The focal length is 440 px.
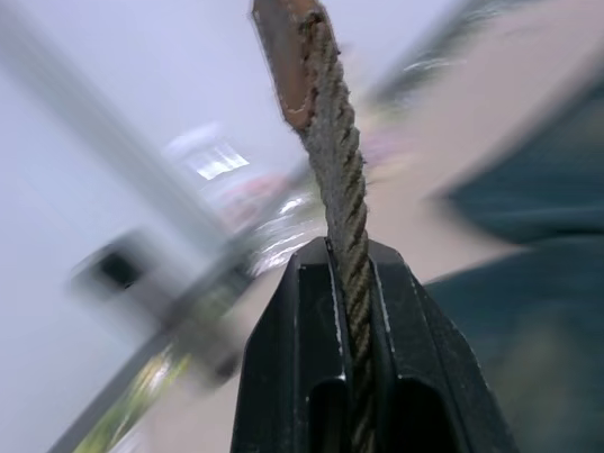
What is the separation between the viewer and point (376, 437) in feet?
0.205

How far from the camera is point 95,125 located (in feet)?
1.989

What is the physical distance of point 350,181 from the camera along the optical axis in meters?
0.073

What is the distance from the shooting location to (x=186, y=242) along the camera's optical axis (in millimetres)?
633

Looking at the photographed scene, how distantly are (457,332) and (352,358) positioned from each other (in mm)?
16

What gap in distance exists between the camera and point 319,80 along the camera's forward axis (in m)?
0.077

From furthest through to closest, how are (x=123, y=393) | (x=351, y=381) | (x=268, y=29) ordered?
(x=123, y=393) → (x=268, y=29) → (x=351, y=381)

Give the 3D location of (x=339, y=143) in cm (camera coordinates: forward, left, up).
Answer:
(7.3, -0.6, 1.4)

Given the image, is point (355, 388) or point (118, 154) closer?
point (355, 388)

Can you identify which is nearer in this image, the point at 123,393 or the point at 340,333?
the point at 340,333

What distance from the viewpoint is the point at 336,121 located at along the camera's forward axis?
73 millimetres

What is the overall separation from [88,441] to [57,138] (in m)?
0.385

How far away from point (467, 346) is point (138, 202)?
0.606m

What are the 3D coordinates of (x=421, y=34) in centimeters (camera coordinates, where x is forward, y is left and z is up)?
(78.5, -21.1, 34.2)

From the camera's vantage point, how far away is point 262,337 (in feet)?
0.214

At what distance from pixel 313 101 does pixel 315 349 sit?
0.045 meters

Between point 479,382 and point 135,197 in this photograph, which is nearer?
point 479,382

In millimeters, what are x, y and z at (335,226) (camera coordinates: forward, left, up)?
(77, -6, 0)

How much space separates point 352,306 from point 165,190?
0.598 metres

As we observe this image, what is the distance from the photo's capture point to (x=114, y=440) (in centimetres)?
51.3

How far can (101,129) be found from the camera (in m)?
0.609

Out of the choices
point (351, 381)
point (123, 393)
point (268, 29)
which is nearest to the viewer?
point (351, 381)
